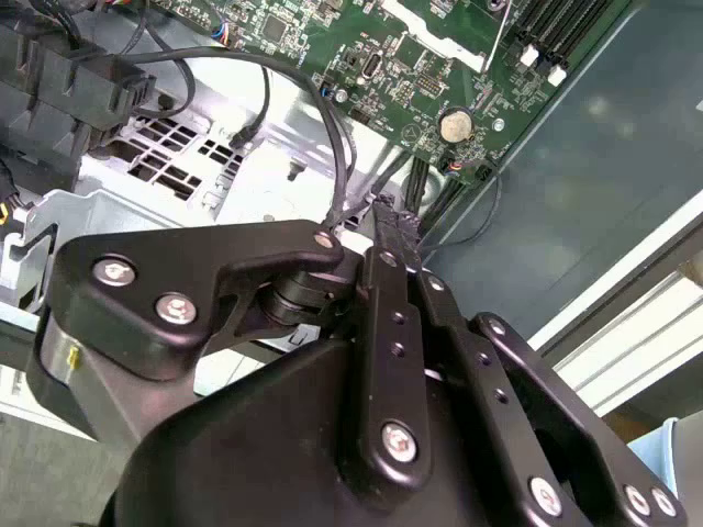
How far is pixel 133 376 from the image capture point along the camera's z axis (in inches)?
2.70

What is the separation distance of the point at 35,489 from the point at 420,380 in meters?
2.065

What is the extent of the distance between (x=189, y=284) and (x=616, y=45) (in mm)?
224

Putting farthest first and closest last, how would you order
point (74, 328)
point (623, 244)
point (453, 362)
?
point (623, 244)
point (453, 362)
point (74, 328)

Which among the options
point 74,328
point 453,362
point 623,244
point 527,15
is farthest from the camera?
point 527,15

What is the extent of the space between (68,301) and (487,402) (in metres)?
0.072

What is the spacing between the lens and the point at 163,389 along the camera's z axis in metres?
0.069

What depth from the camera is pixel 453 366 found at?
3.67 inches

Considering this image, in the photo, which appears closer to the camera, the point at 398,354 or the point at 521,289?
the point at 398,354

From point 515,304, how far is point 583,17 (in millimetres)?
135

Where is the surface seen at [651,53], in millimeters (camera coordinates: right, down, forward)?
(137, -94, 195)

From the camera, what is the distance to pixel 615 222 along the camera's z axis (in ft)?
0.597

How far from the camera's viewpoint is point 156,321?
6.7cm

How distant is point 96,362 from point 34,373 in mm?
20

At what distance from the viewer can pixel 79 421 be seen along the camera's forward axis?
7.7 centimetres

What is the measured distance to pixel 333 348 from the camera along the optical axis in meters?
0.085

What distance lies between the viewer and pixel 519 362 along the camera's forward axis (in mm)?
105

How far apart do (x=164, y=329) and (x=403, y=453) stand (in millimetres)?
40

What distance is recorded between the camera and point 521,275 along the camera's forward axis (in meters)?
0.223

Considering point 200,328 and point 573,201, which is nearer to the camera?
point 200,328

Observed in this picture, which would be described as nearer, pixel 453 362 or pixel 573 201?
pixel 453 362

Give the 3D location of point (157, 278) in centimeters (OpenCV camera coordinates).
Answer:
(-3.3, 0.3, 7.4)

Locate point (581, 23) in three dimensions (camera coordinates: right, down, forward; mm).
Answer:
(104, -107, 193)
